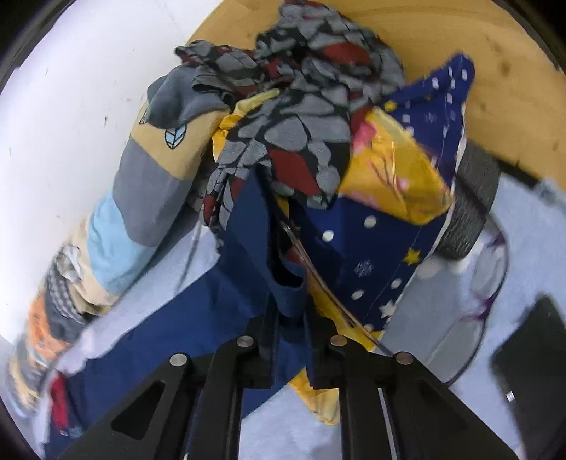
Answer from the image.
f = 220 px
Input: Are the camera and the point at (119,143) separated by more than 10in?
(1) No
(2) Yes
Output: 2
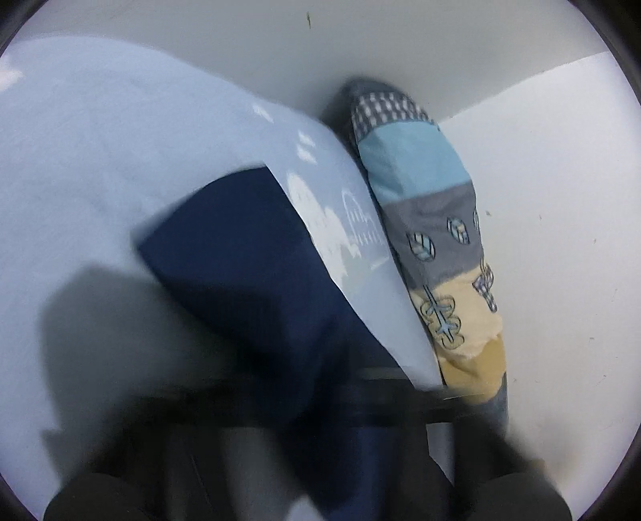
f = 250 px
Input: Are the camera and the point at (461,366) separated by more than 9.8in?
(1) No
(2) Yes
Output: 2
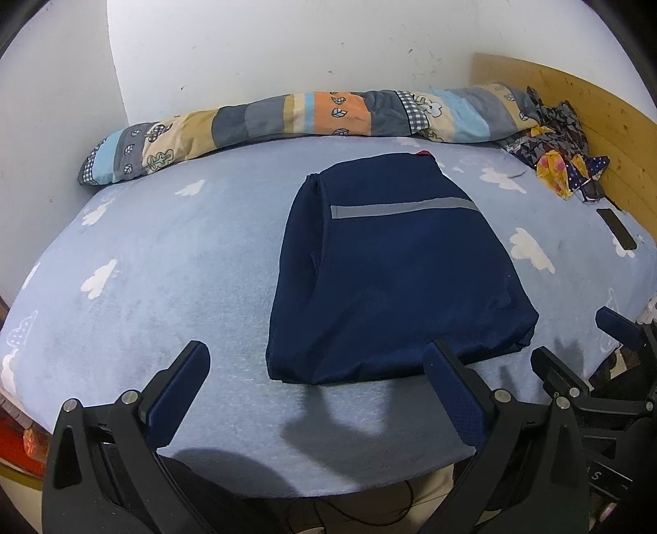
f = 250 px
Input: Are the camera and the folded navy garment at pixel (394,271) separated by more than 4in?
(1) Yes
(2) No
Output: 1
